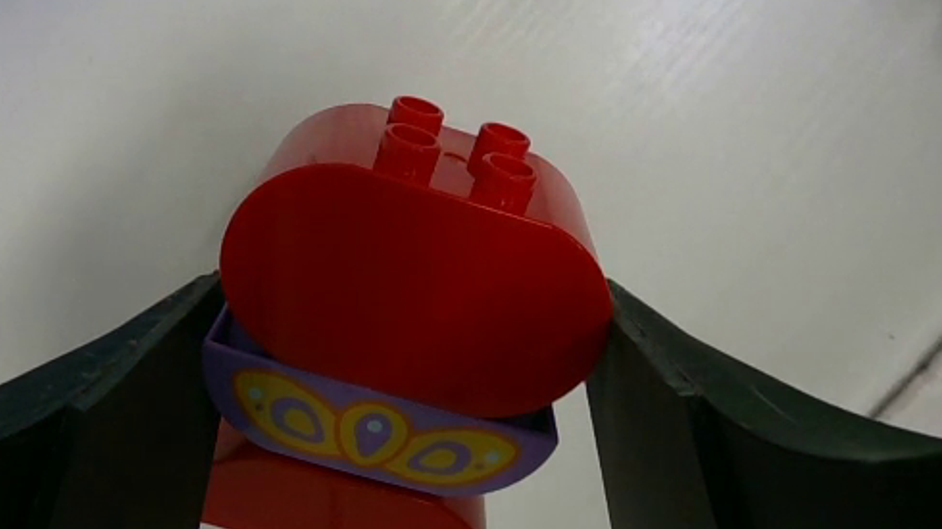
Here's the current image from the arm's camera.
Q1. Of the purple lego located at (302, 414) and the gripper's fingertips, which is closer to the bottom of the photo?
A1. The purple lego located at (302, 414).

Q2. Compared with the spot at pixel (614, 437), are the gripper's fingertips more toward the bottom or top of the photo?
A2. Top.

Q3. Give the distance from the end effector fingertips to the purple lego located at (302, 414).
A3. 3.2 centimeters.

